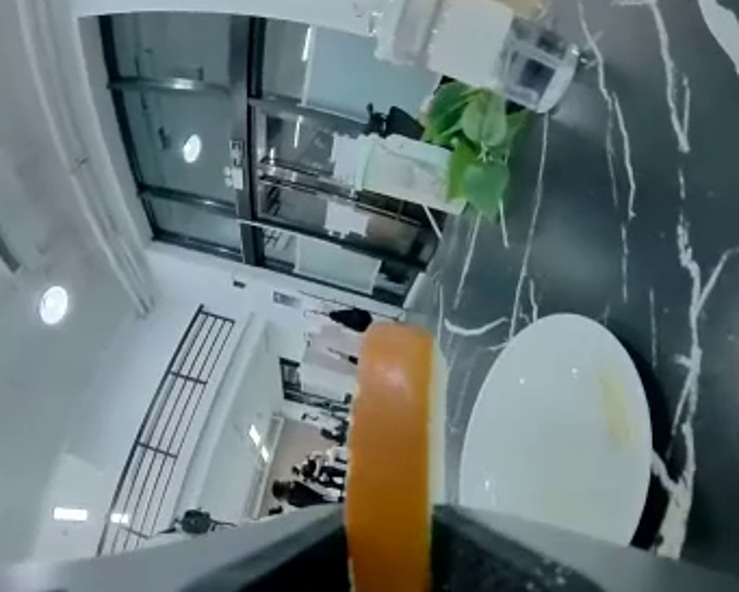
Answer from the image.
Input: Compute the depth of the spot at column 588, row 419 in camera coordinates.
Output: about 12.0 centimeters
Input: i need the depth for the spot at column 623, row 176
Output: about 14.8 centimeters
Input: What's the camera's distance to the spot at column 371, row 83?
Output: about 295.2 centimeters
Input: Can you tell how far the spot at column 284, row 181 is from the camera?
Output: about 398.6 centimeters
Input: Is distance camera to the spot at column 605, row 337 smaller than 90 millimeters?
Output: no
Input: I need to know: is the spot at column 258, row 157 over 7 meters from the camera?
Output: no
